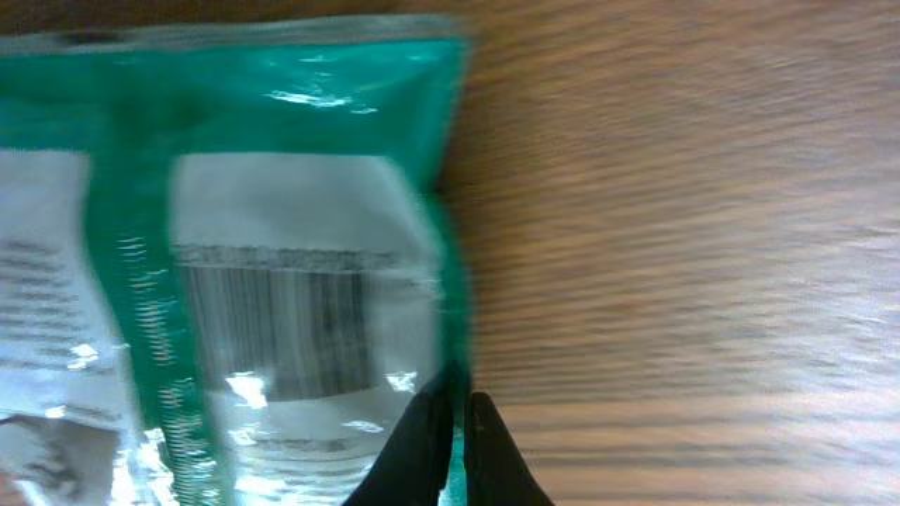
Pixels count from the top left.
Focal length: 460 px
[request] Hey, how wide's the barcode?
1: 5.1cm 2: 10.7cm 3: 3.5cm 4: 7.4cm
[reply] 3
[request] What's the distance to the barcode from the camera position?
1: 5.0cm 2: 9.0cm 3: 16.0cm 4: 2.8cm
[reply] 2
